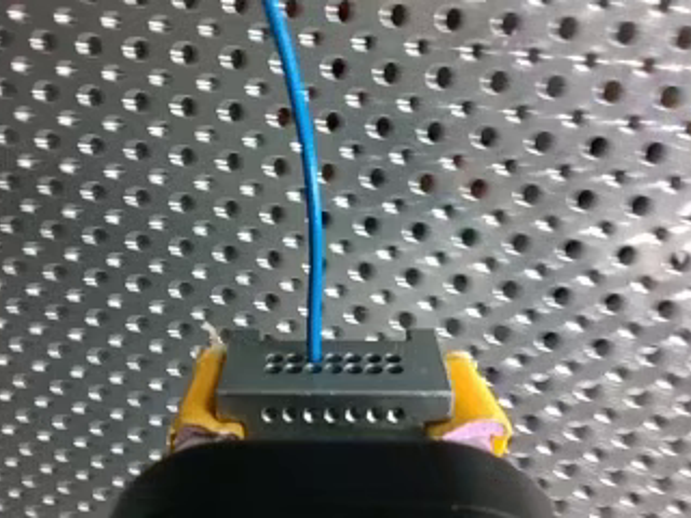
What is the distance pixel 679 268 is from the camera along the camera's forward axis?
10.10 inches

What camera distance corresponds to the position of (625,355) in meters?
0.270

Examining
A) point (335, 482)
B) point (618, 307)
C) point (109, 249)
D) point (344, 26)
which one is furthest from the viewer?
point (109, 249)

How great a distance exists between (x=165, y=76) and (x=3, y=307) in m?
0.138

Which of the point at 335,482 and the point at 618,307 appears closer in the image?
the point at 335,482

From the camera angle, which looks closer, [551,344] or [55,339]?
[551,344]

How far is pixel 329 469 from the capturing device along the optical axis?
0.087m

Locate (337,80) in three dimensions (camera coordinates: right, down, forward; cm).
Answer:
(-0.3, -6.8, 25.1)

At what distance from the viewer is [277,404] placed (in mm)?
120

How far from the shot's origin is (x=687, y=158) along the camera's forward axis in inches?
9.58

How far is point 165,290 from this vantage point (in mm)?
290

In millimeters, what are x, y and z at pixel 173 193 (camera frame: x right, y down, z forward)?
(-73, -28, 274)

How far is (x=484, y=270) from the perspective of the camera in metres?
0.267

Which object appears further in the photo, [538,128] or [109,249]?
[109,249]

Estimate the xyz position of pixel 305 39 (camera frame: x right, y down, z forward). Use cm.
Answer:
(-1.5, -8.3, 24.9)

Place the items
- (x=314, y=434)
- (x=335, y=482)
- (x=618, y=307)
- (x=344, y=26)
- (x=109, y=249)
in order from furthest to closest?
(x=109, y=249), (x=618, y=307), (x=344, y=26), (x=314, y=434), (x=335, y=482)

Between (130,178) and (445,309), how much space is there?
0.145 meters

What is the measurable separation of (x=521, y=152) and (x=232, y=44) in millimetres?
118

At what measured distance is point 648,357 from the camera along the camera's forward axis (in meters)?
0.269

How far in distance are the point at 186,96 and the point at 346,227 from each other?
0.083 metres

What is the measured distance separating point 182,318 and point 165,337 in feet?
0.046

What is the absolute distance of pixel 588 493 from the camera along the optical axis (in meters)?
0.292

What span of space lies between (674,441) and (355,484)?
0.797 feet
